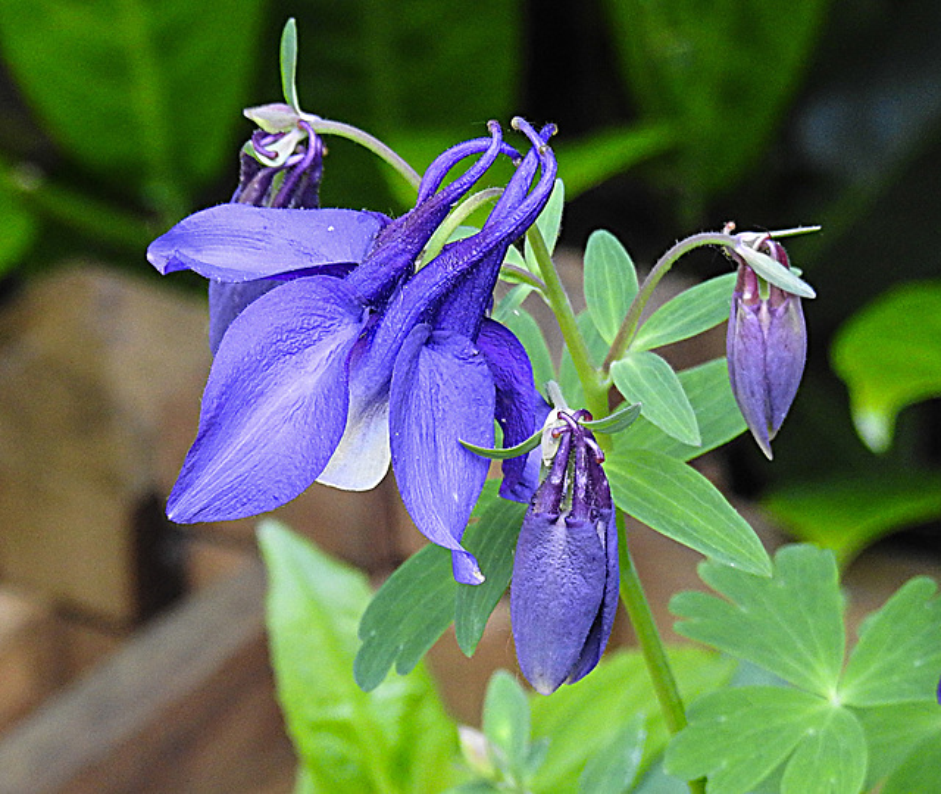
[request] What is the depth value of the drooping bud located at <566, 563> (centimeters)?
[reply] Looks like 20.1 centimeters.
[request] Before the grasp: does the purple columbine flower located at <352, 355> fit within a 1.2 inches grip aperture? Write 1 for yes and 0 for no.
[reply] 0
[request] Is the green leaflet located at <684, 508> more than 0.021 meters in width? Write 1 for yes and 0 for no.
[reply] 0
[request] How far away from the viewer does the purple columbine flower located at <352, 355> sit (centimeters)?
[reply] I'd say 20.1 centimeters.
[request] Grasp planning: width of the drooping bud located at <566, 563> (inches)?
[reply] Probably around 0.5 inches.
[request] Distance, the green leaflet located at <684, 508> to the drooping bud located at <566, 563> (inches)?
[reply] Somewhere around 1.1 inches.
